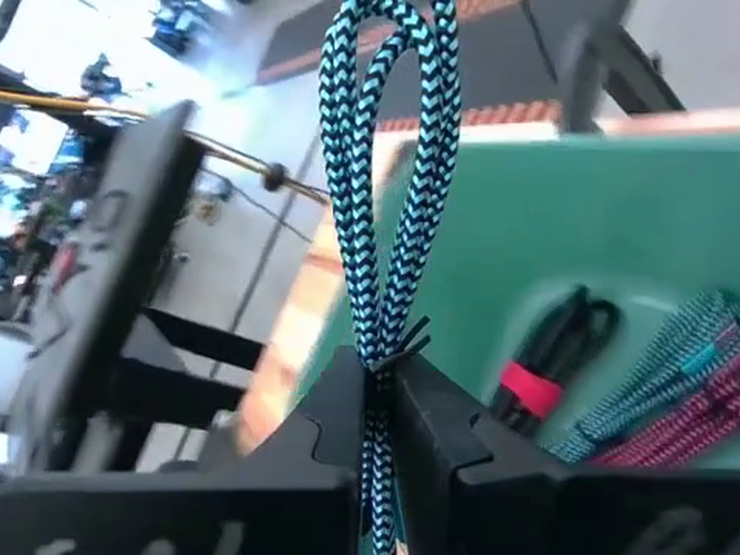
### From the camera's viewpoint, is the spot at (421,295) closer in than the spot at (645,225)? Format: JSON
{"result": false}

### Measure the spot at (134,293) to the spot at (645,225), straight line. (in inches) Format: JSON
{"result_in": 22.5}

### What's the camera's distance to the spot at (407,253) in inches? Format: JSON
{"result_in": 3.6}

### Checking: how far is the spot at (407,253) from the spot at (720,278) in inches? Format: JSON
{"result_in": 7.3}

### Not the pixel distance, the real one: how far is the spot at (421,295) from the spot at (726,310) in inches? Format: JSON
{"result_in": 5.2}

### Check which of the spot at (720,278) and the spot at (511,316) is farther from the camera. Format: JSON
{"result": "spot at (511,316)"}

